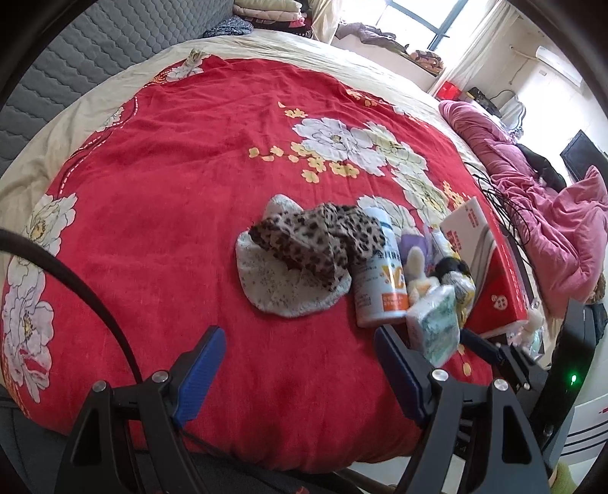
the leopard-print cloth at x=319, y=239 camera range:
14.7 centimeters.
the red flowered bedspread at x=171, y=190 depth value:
19.8 centimeters.
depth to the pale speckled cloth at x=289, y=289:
17.5 centimeters.
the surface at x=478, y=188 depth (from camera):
52.3 centimeters.
